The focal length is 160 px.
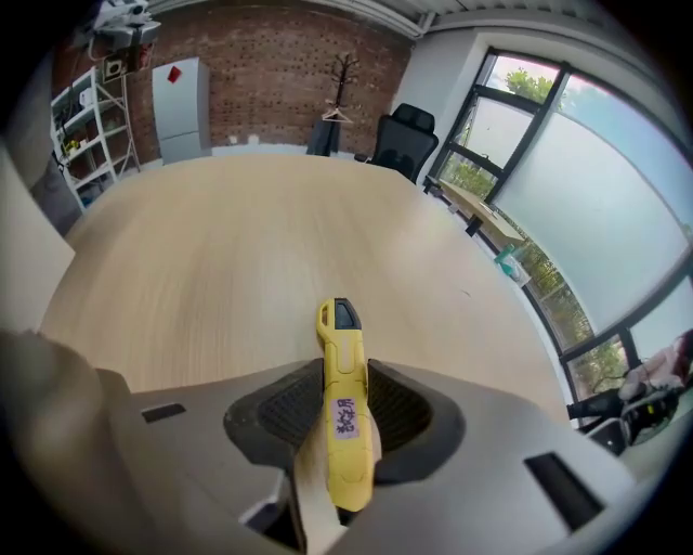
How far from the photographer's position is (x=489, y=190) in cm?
125.4

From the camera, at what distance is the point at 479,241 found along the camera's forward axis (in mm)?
1304

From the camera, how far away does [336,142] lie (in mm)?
1900

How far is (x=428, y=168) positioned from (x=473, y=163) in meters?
0.587

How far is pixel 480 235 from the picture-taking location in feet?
4.522

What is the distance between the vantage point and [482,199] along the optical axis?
121.9 cm

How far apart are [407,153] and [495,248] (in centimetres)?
123.2

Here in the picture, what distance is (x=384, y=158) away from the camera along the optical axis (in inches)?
46.17

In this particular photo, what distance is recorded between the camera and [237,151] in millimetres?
1715

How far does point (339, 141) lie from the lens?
6.589ft

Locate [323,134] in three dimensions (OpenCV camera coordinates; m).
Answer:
(-0.301, -1.910, 1.728)

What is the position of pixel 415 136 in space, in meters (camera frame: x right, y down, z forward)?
(0.536, -1.129, 0.981)

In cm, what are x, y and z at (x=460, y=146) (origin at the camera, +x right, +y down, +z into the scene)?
(135.1, -158.8, 138.9)

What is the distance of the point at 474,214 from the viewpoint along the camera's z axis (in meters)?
0.833
